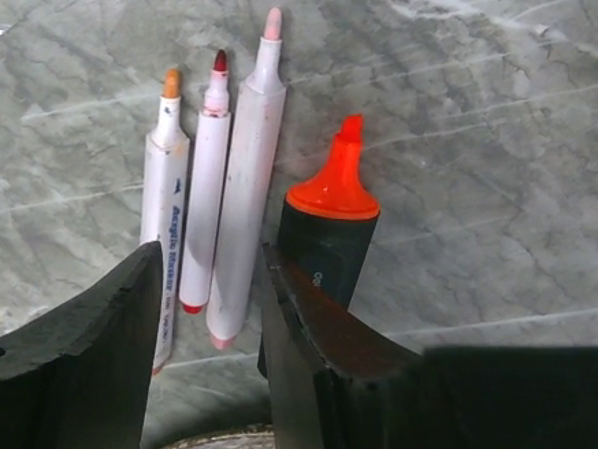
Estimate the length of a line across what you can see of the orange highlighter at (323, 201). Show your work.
Physical size ≈ 2.6 cm
Endpoints: (289, 190), (376, 219)
Size in the image = √((376 - 289)² + (219 - 190)²) = 92 px
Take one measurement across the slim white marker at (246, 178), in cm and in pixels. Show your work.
Physical size ≈ 1.2 cm
Endpoints: (228, 175), (268, 182)
Size in the image = √((268 - 228)² + (182 - 175)²) = 41 px
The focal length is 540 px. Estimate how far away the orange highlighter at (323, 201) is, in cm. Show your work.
Distance = focal length × physical size / size in the image = 540 × 2.6 / 92 = 15.3 cm
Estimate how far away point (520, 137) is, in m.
0.152
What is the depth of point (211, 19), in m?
0.143
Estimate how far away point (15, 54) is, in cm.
15.2
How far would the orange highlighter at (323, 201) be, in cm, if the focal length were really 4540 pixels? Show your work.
Distance = focal length × physical size / size in the image = 4540 × 2.6 / 92 = 128.3 cm
